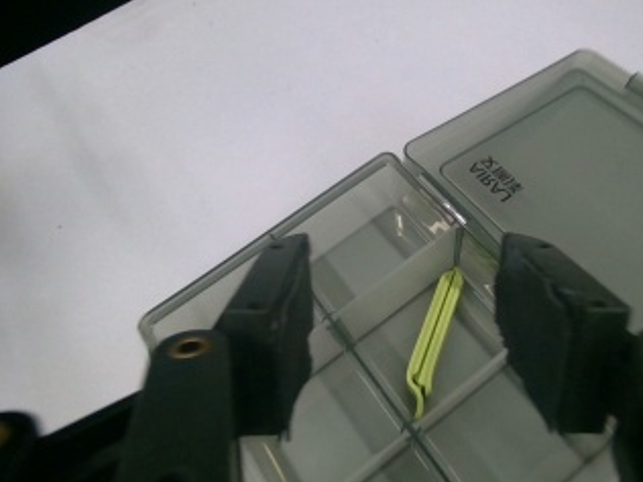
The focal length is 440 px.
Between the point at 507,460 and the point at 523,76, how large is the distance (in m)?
0.208

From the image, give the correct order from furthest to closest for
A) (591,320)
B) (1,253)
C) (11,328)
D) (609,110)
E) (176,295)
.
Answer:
(1,253) → (11,328) → (609,110) → (176,295) → (591,320)

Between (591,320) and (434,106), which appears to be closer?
(591,320)

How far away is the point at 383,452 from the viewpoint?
176mm

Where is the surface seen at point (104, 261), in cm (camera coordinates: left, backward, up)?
(11.8, -25.6, -1.1)

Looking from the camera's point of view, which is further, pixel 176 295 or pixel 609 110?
pixel 609 110

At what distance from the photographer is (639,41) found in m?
0.243

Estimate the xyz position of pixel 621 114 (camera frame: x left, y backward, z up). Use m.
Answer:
(-0.159, -0.218, 0.067)

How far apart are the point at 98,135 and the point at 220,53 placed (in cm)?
9.8

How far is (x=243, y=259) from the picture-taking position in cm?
19.1

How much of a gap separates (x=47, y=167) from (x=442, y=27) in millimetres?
270

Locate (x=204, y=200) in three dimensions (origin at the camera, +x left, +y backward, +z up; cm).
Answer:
(6.6, -26.1, 2.3)

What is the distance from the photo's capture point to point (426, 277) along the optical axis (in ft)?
0.631

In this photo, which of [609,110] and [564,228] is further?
[609,110]

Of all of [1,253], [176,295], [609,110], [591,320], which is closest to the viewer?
[591,320]

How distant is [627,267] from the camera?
18.5 centimetres

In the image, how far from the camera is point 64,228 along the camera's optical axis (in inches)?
10.79

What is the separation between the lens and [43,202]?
28.7 centimetres

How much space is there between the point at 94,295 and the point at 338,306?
0.133 metres

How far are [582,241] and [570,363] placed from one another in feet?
0.515

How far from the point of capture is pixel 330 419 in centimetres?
19.0

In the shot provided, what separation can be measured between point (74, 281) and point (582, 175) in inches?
10.79

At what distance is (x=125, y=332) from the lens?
0.766 feet
